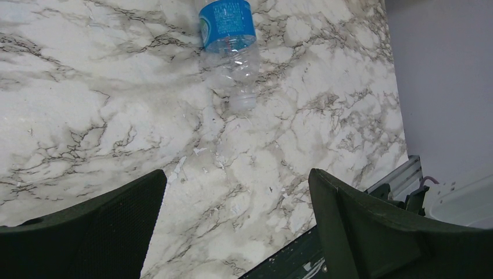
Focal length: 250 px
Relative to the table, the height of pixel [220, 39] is 1.5 inches.
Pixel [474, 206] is 7.7 inches above the table.
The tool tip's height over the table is 6.0 inches.
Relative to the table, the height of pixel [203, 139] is 0.0 inches.
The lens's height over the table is 10.8 inches.
